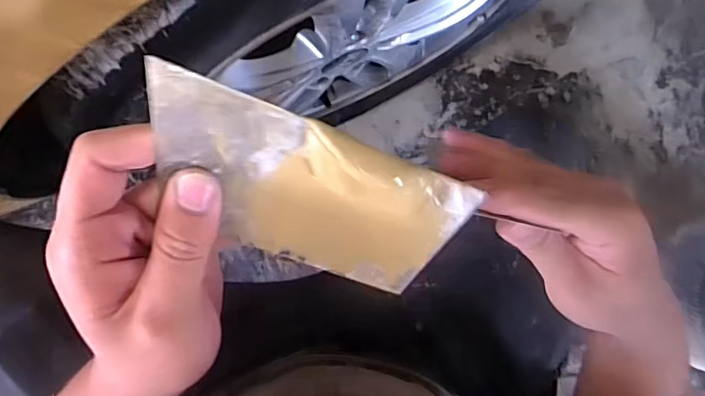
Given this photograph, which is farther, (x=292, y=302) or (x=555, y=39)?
(x=555, y=39)

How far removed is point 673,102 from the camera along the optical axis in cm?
96.7

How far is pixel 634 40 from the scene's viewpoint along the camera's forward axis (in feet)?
3.139

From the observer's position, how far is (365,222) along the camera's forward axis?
23.9 centimetres

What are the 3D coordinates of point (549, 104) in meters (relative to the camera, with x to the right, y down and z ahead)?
(0.346, -0.165, 0.945)

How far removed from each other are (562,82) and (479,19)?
33.5cm

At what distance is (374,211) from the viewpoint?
230 millimetres

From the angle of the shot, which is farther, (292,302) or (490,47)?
(490,47)

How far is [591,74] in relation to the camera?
948mm

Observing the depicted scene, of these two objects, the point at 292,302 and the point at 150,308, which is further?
the point at 292,302

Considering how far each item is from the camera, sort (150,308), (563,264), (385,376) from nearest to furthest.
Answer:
(150,308) → (563,264) → (385,376)

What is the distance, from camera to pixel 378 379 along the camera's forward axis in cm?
55.6

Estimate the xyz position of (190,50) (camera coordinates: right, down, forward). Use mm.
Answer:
(-113, -103, 375)

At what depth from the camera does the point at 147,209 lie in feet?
0.741

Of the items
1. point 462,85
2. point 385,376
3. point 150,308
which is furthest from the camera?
point 462,85

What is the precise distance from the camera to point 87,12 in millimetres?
249

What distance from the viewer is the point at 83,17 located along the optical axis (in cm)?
25.0

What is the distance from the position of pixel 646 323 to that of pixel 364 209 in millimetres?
207

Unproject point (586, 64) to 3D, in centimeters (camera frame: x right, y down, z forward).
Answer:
(41.4, -23.6, 95.1)

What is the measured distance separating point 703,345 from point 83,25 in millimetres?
897

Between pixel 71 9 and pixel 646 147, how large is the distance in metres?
0.964

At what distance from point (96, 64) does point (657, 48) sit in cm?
94.3

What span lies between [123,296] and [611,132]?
0.936 m
